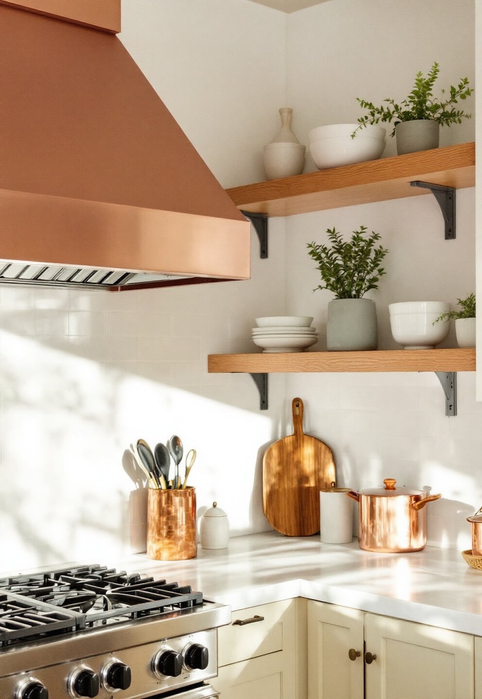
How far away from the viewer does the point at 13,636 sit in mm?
1965

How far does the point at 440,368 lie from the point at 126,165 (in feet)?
3.94

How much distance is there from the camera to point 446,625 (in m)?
2.26

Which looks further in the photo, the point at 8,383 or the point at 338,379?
the point at 338,379

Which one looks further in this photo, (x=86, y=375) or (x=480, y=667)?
(x=86, y=375)

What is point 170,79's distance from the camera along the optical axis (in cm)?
318

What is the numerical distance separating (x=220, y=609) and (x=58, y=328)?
3.50ft

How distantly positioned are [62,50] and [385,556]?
1877 millimetres

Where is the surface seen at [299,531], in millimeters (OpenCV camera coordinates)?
(223, 695, 3330)

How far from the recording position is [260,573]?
2.72 meters

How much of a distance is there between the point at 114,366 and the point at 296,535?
0.98 m

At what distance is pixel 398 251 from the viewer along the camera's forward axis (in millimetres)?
3168

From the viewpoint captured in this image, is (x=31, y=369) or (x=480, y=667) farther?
(x=31, y=369)

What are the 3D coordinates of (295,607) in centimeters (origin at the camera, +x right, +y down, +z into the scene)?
(16, 78, 262)

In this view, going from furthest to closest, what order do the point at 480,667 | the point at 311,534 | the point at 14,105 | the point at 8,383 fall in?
the point at 311,534 > the point at 8,383 > the point at 480,667 > the point at 14,105

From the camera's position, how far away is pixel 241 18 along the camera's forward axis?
3422 mm

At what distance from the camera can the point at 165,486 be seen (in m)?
2.97

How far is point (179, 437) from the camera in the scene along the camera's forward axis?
3.11 meters

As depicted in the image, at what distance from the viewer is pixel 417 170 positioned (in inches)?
108

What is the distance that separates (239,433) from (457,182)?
124cm

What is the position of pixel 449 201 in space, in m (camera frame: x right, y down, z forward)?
(0.71, -0.51, 2.98)

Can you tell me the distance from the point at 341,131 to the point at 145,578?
160cm

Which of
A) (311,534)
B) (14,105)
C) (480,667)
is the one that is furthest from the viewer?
(311,534)
